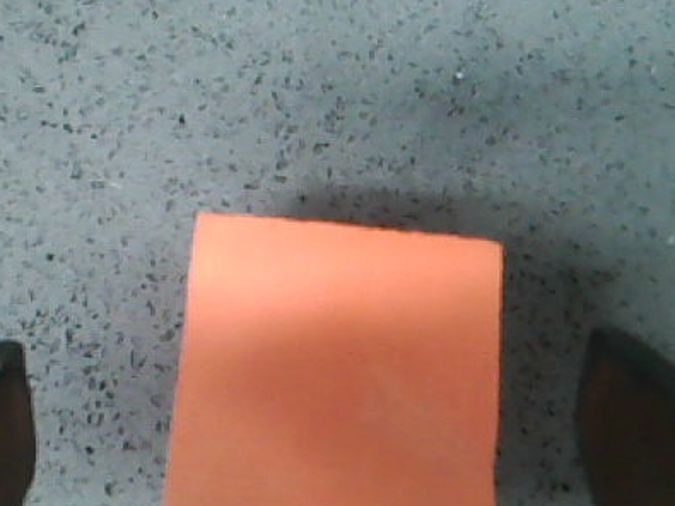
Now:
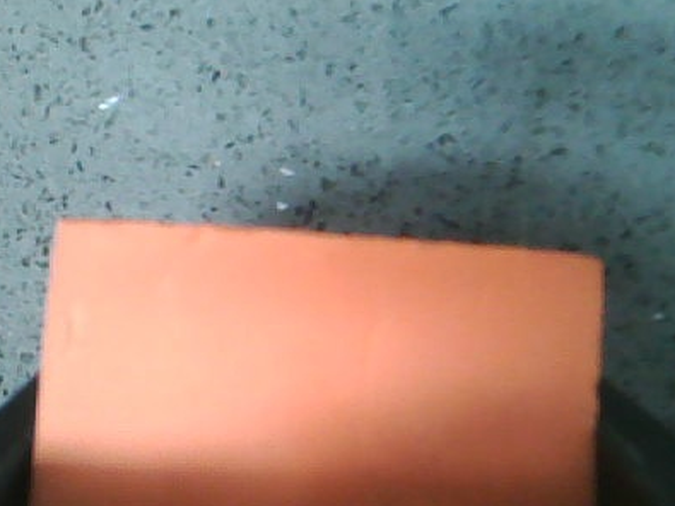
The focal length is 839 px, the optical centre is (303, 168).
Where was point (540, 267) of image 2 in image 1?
moved
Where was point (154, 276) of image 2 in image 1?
moved
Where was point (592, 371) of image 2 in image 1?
moved
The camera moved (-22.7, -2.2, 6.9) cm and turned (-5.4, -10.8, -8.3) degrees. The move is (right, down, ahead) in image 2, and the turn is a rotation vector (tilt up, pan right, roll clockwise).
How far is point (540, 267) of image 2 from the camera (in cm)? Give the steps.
In image 1: it moved, so can't triangulate
Estimated depth ≈ 8.5 cm
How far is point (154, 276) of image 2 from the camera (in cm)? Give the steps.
In image 1: it moved, so can't triangulate
Estimated depth ≈ 8.5 cm
